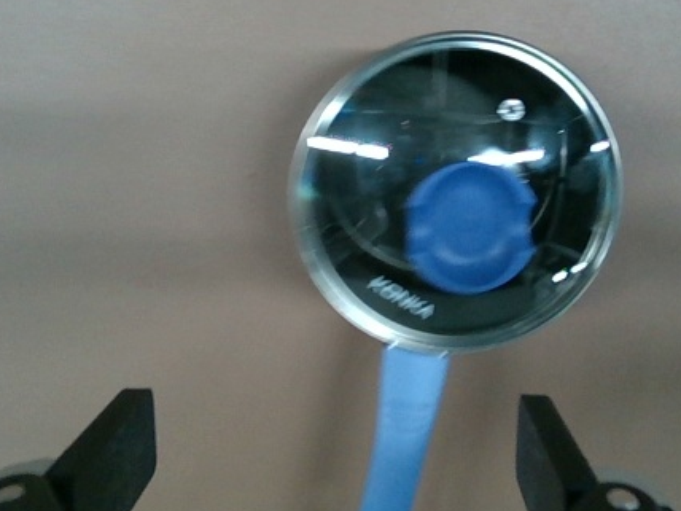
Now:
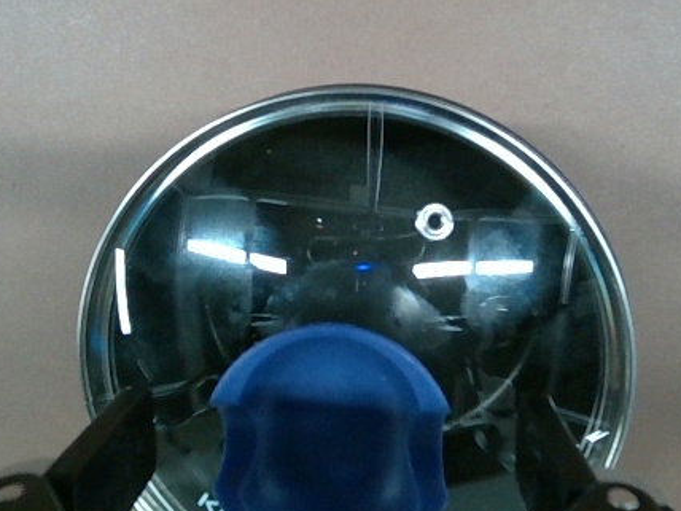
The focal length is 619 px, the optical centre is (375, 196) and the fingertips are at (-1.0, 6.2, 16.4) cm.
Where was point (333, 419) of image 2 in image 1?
[473, 212]
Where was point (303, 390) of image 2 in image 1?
[458, 196]
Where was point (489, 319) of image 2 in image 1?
[541, 166]
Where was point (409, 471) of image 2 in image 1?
[510, 238]
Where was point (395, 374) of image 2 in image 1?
[505, 186]
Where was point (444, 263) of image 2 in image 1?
[513, 136]
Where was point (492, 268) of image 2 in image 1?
[542, 137]
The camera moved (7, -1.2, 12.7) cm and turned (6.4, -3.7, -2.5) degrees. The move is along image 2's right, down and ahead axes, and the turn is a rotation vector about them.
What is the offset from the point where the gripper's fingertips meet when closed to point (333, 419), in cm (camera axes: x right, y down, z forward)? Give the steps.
Match in image 1: (473, 212)
Lens distortion: small
Corrected for the turn = (473, 212) rotated by (-6.4, 3.7, 2.5) degrees = (513, 288)
Shift in x = 513 − 333 = 180 px
Pixels from centre = 513 − 375 = 138 px
Depth = (focal length × move right − pixels from centre × move ahead) ÷ shift = (619 × 7 − 138 × 12.7) ÷ 180 = (4333 − 1752.6) ÷ 180 = 2580.4 ÷ 180 = 14.3 cm
Right of the camera = (x − centre x) × depth ÷ focal length = (333 − 375) × 14.3 ÷ 619 = -1.0 cm
Down from the camera = (y − centre y) × depth ÷ focal length = (419 − 196) × 14.3 ÷ 619 = 5.2 cm
From the fingertips = (right, down, depth) − fingertips = (-1.0, 5.2, 14.3) − (-1.0, 6.2, 16.4) = (0.0, -1.0, -2.1) cm
Is that point where the fingertips would close? maybe
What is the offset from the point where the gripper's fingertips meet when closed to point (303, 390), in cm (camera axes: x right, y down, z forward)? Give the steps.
Match in image 1: (458, 196)
Lens distortion: small
Corrected for the turn = (458, 196) rotated by (-6.4, 3.7, 2.5) degrees = (498, 270)
Shift in x = 498 − 303 = 195 px
Pixels from centre = 498 − 375 = 123 px
Depth = (focal length × move right − pixels from centre × move ahead) ÷ shift = (619 × 7 − 123 × 12.7) ÷ 195 = (4333 − 1562.1) ÷ 195 = 2770.9 ÷ 195 = 14.2 cm
Right of the camera = (x − centre x) × depth ÷ focal length = (303 − 375) × 14.2 ÷ 619 = -1.7 cm
Down from the camera = (y − centre y) × depth ÷ focal length = (390 − 196) × 14.2 ÷ 619 = 4.5 cm
From the fingertips = (right, down, depth) − fingertips = (-1.7, 4.5, 14.2) − (-1.0, 6.2, 16.4) = (-0.7, -1.7, -2.2) cm
Is that point where the fingertips would close? no
